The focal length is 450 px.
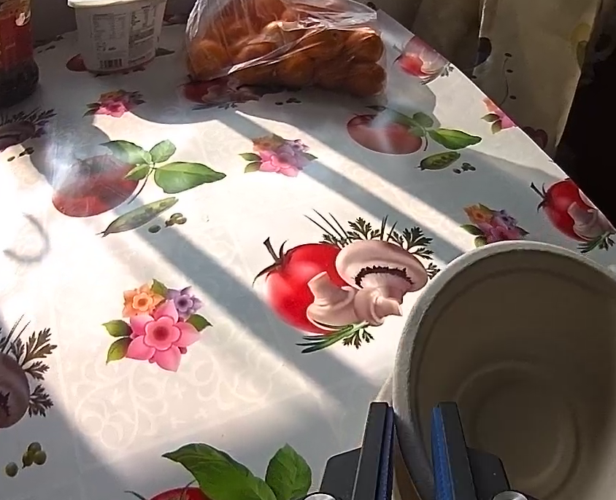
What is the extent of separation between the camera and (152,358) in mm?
218

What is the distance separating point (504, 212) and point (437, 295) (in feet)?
0.761

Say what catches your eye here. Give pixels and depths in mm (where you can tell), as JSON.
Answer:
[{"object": "white tub", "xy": [120, 22], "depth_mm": 383}, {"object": "dark jar", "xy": [3, 33]}, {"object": "beige paper bowl", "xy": [547, 375], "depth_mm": 168}]

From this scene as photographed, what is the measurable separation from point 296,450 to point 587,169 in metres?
1.027

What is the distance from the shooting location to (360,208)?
1.028 ft

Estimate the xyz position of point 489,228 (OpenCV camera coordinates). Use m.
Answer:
(0.136, -0.018, 0.320)

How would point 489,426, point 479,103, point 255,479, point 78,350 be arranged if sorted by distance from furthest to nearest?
point 479,103 > point 78,350 > point 255,479 > point 489,426

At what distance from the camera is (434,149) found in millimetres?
387

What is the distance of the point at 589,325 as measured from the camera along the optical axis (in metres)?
0.160

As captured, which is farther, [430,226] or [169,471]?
[430,226]

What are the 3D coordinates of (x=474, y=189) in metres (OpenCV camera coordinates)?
(0.135, -0.052, 0.352)

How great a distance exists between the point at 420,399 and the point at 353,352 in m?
0.097

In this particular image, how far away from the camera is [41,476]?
167 millimetres

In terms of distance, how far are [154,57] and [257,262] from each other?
0.330 metres

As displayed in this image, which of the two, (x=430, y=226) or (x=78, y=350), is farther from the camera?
(x=430, y=226)

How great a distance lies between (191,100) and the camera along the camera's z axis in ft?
1.292

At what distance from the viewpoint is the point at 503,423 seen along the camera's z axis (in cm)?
16.1

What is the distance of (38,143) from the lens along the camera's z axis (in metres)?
0.332
